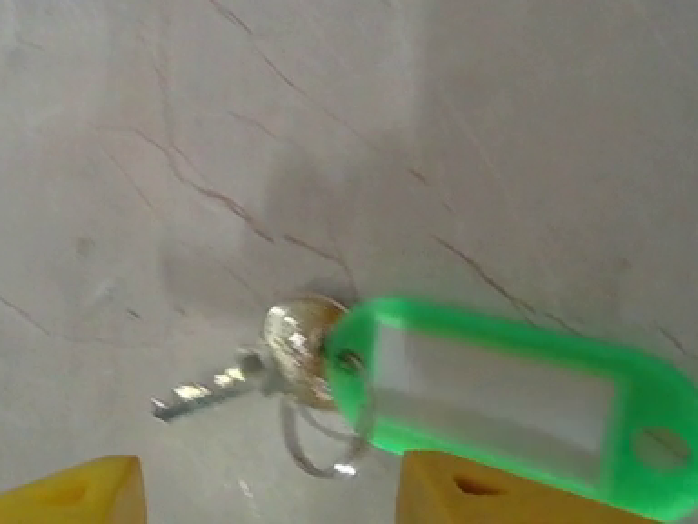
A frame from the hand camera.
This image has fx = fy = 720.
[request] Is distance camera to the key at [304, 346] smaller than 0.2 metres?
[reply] Yes.
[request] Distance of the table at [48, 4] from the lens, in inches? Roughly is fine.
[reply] The camera is 5 inches from the table at [48, 4].
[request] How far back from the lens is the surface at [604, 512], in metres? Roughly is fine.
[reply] About 0.08 metres from the camera.
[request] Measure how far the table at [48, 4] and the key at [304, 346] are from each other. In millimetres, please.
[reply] About 80 millimetres, straight-line.
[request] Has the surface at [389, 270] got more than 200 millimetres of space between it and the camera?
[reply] No.
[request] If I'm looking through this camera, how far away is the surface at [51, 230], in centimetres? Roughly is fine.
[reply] About 13 centimetres.
